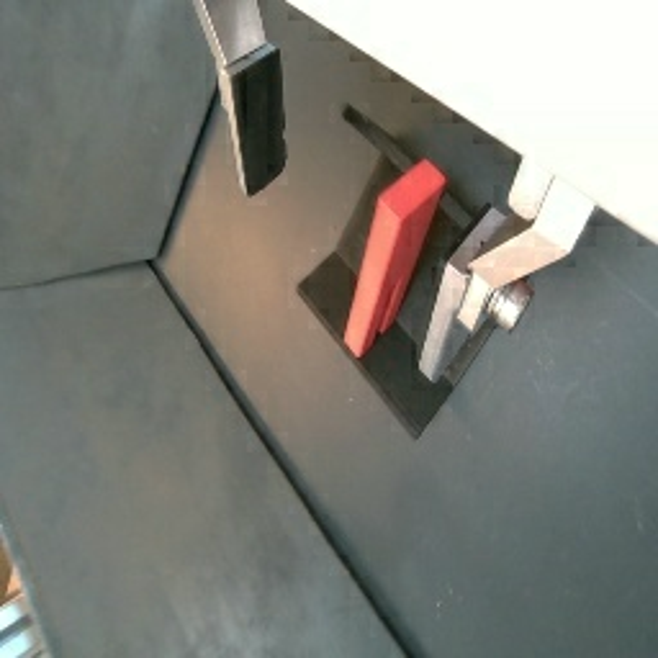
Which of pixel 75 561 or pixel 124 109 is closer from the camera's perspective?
pixel 75 561

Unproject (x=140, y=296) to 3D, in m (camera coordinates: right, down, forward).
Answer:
(-0.193, -0.026, 0.424)

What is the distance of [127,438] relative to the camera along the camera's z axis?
369mm

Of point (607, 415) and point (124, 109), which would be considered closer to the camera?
point (607, 415)

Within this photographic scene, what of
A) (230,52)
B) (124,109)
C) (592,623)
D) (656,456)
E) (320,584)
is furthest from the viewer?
(124,109)

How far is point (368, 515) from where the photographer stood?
32.8 centimetres

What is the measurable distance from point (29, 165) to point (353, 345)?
1.128ft

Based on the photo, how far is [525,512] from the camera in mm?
267

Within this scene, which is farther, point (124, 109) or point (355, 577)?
point (124, 109)

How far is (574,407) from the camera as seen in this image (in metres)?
0.25

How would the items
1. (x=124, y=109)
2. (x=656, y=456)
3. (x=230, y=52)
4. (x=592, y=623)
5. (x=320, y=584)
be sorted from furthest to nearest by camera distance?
1. (x=124, y=109)
2. (x=320, y=584)
3. (x=592, y=623)
4. (x=656, y=456)
5. (x=230, y=52)

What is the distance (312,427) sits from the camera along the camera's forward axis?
350 mm

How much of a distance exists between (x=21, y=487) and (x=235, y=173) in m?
0.28

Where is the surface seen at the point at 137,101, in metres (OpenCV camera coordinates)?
(-0.169, -0.157, 0.365)

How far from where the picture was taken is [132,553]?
1.098 feet

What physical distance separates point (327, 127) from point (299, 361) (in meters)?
0.15

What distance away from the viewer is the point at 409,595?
1.034 ft

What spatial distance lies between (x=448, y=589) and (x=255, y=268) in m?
0.25

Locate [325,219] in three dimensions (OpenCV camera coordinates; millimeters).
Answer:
(3, -67, 328)

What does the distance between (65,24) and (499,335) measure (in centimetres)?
39.5

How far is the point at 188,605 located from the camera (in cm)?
32.1

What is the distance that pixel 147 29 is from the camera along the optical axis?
1.124ft

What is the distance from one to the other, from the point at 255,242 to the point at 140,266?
0.16m
